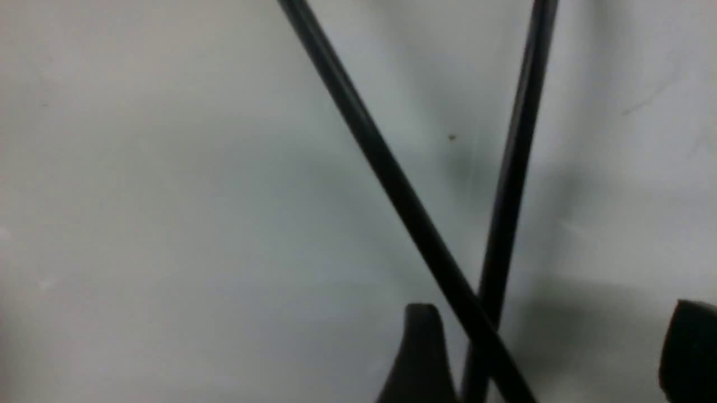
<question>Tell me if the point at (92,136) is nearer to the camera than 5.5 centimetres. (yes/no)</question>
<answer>no</answer>
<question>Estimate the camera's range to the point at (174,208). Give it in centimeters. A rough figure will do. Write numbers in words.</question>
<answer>fourteen centimetres</answer>
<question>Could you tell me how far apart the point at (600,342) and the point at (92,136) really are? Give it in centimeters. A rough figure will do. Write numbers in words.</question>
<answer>fifteen centimetres</answer>
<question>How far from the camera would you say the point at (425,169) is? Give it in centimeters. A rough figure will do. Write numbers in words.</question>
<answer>thirteen centimetres</answer>
